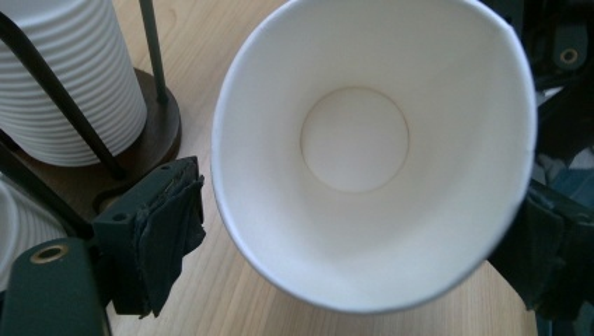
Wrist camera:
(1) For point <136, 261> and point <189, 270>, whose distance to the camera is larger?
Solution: point <189, 270>
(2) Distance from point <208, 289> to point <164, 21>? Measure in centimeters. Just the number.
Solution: 23.8
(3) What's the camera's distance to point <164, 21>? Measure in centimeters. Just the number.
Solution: 27.6
